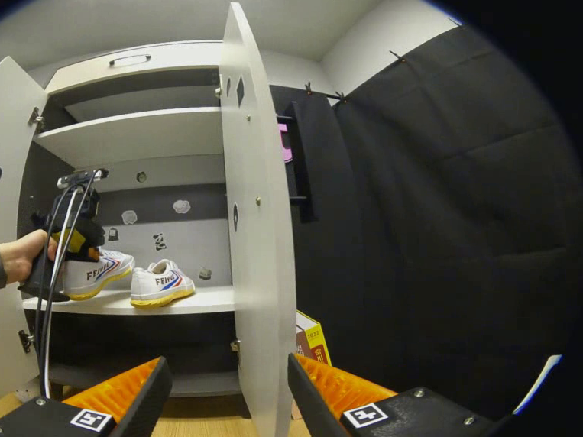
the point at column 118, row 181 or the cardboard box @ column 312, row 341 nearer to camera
The cardboard box @ column 312, row 341 is the nearer one.
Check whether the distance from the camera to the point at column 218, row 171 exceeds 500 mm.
yes
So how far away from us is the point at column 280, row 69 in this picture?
The camera is 1739 mm from the point at column 280, row 69.
